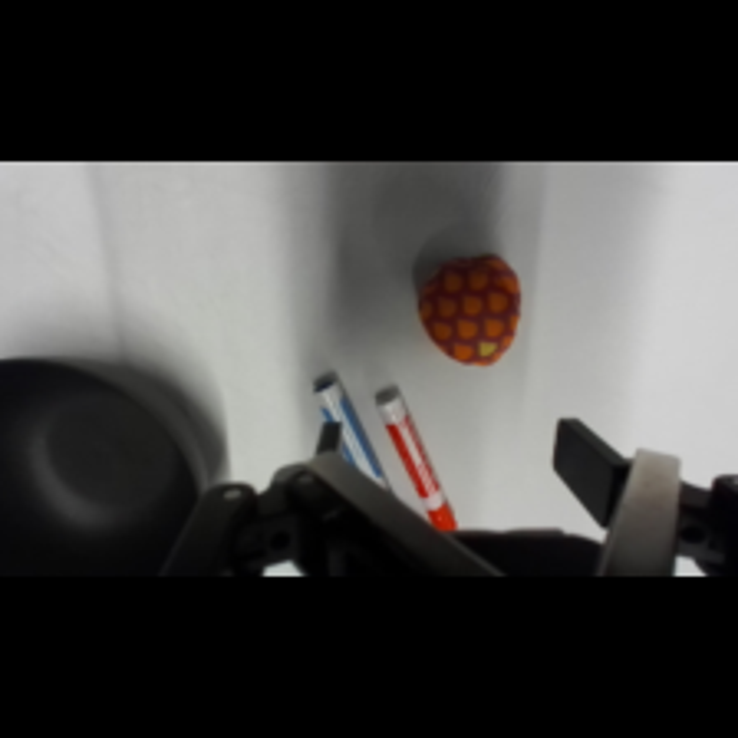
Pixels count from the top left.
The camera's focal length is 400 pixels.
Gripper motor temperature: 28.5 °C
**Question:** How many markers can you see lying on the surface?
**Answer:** There are two markers.

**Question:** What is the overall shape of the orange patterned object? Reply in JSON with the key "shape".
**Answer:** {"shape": "roundish"}

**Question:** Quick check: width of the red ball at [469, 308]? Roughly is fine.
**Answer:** 2 inches.

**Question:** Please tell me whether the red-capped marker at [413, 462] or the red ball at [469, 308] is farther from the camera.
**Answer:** The red-capped marker.

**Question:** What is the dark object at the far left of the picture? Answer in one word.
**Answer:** Bowl

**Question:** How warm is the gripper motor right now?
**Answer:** The gripper motor is at 28.5 °C.

